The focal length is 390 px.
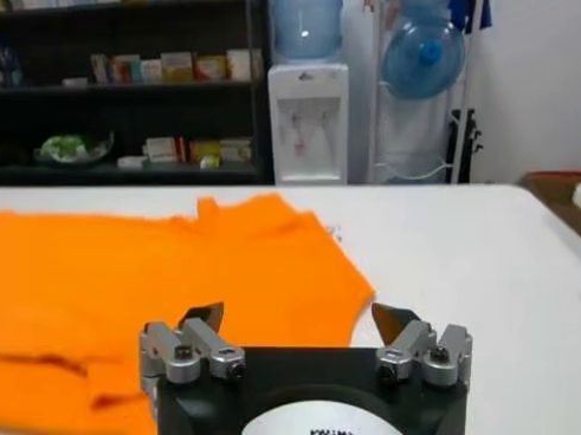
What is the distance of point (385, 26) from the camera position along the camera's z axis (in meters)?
1.420

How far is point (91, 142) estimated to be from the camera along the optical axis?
1955 millimetres

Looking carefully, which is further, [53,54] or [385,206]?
[53,54]

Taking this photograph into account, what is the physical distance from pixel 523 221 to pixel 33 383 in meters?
0.528

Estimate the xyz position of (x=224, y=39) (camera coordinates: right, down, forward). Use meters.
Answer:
(-0.303, -0.810, 1.752)

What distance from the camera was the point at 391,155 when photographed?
1887 mm

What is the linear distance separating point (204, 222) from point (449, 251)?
0.979ft

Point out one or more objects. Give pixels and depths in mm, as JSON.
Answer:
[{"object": "shirt", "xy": [110, 284], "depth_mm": 397}]

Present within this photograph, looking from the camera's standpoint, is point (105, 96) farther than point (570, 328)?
Yes

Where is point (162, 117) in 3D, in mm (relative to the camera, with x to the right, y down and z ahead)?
(-639, -499, 1915)

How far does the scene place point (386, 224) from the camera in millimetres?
489

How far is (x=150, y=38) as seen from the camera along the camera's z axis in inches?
70.21

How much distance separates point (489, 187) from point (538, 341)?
316mm

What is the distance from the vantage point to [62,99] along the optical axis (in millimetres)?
1932

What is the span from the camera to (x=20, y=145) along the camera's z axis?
1970 mm

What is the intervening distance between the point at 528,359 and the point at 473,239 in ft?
0.587

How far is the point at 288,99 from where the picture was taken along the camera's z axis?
146.4 cm

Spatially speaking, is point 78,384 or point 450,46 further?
point 450,46
